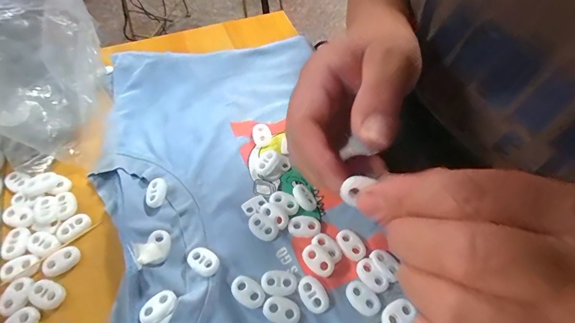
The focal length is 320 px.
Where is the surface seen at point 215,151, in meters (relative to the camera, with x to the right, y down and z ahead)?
(-0.059, -0.008, 0.262)

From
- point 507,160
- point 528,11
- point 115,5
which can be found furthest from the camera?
point 115,5

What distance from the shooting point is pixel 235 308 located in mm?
195

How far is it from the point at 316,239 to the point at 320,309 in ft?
0.143

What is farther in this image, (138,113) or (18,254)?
(138,113)

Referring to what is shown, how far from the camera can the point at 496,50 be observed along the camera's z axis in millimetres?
203

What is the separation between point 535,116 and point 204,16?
50.67 inches

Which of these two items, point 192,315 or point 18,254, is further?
point 18,254

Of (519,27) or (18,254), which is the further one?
(18,254)

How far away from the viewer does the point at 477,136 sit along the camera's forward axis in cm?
22.1

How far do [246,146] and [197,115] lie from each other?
5.4 centimetres

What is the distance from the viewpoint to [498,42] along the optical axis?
20.1cm

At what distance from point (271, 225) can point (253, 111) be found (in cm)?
11.4

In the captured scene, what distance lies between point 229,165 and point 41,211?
13.5 cm

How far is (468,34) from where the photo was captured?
212mm

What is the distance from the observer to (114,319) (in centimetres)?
19.3

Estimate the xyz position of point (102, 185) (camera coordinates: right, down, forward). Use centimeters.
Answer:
(-14.0, 1.8, 24.2)

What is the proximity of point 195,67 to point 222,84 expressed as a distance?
0.032m

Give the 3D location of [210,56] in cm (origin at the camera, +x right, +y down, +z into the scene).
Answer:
(-7.5, -10.3, 31.4)

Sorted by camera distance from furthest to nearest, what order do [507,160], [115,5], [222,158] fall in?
1. [115,5]
2. [222,158]
3. [507,160]

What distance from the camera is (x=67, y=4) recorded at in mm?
215

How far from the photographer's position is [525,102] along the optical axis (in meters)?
0.198

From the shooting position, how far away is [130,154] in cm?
25.4
